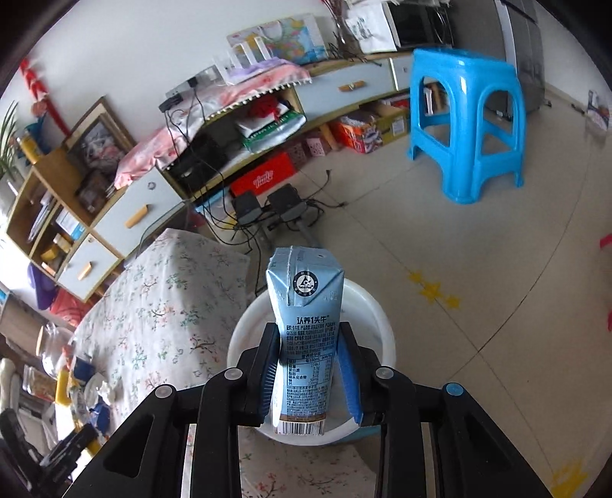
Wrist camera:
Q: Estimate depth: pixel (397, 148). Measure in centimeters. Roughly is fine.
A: Roughly 86 centimeters
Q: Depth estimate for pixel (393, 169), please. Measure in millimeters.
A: Roughly 794 millimeters
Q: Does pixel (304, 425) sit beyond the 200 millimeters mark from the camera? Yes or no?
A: No
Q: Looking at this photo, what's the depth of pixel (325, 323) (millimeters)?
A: Roughly 103 millimeters
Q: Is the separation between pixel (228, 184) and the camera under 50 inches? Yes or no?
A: Yes
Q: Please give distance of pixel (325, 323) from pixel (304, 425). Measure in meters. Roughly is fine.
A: Roughly 0.07 meters
